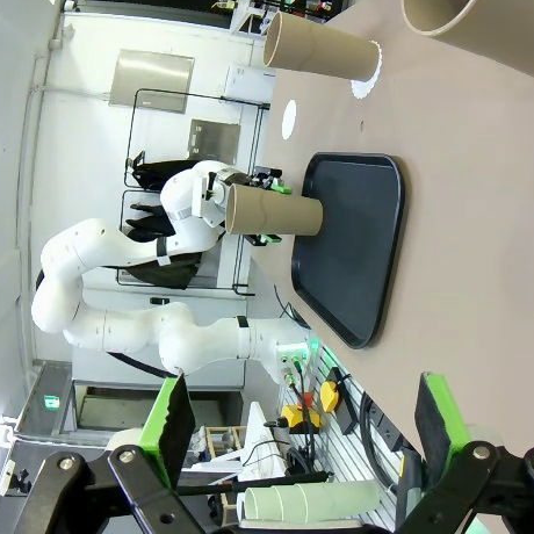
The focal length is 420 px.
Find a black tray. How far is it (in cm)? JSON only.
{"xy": [341, 266], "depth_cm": 64.6}
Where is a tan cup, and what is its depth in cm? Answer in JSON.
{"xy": [303, 45], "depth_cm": 52.4}
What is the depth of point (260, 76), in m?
4.01
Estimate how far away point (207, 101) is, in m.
4.04
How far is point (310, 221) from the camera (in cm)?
72.4
